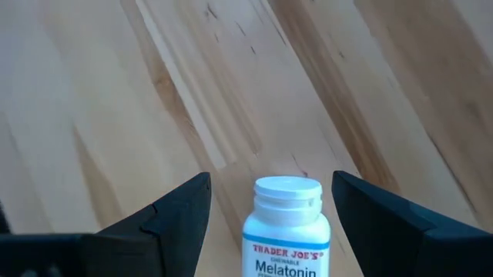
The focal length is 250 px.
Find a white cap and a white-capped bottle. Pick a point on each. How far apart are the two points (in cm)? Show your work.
White cap: pixel (290, 188), depth: about 13.4 cm
White-capped bottle: pixel (286, 227), depth: about 12.8 cm
Difference in the image plane: about 1.9 cm
Depth difference = 13.4 - 12.8 = 0.6 cm
Distance = sqrt(difference in the image plane^2 + depth difference^2) = sqrt(1.9^2 + 0.6^2) = 2.0 cm
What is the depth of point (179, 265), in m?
0.070
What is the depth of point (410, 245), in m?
0.062
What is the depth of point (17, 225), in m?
0.239
